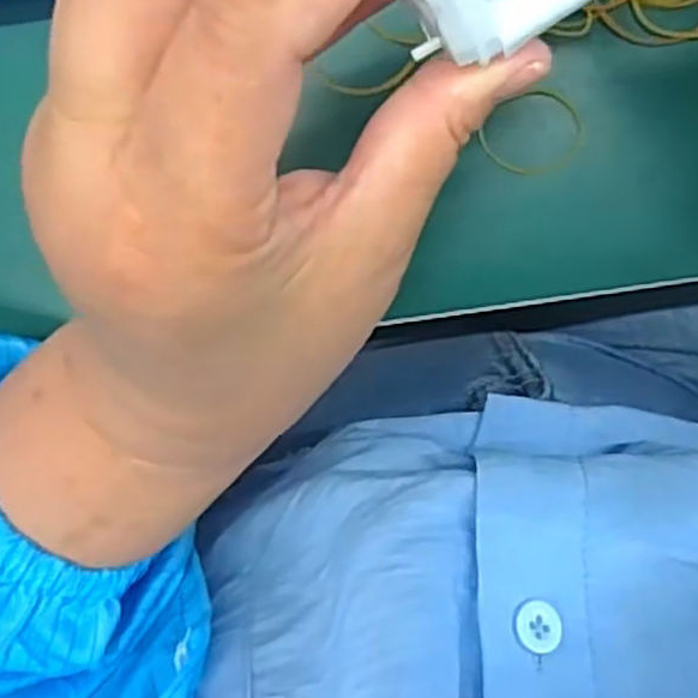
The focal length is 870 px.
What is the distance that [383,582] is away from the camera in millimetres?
216

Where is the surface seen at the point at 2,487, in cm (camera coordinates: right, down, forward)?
(-8.2, 3.2, 22.9)

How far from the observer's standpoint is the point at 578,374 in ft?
1.205

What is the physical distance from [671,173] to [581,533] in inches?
7.79

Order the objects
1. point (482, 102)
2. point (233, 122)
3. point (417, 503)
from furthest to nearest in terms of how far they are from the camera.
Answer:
point (417, 503), point (482, 102), point (233, 122)

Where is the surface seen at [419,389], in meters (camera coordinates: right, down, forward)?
(0.029, 0.016, 0.355)

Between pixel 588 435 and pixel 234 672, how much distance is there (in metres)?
0.142

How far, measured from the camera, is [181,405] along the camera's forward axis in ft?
0.623

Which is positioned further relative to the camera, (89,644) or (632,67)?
(632,67)

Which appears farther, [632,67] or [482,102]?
[632,67]

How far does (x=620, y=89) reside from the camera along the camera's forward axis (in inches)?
14.52

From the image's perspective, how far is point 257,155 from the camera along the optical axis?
0.140 m

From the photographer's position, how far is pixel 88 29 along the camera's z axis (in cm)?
14.3

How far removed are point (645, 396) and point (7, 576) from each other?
0.853 ft

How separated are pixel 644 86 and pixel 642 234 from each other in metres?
0.067

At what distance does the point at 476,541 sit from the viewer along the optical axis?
0.232 metres

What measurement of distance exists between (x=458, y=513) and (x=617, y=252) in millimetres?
194

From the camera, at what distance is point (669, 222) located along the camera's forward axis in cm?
36.9

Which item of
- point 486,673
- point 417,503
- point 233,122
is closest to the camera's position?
point 233,122

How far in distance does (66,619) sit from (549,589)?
0.120 meters

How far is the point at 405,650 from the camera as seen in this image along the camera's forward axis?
0.660ft

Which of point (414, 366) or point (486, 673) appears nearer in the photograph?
point (486, 673)

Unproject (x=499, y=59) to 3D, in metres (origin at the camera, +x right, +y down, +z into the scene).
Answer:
(0.030, -0.057, 0.164)
